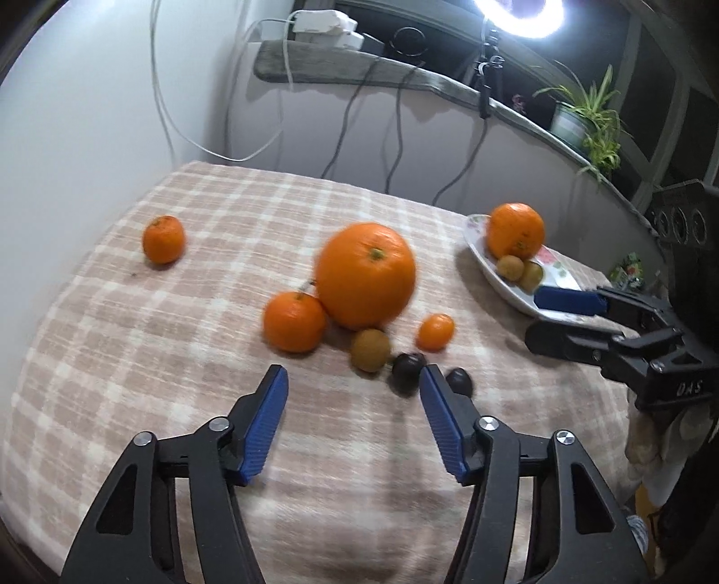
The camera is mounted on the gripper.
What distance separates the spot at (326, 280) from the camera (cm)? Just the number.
15.1
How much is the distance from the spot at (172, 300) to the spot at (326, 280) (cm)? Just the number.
11.0
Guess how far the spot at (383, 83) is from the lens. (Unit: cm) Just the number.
36.6
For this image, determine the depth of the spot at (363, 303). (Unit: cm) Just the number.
14.6
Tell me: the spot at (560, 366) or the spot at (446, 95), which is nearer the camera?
spot at (560, 366)
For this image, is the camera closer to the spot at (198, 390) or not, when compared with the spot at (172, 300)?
Yes
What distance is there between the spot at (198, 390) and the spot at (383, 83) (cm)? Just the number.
50.0
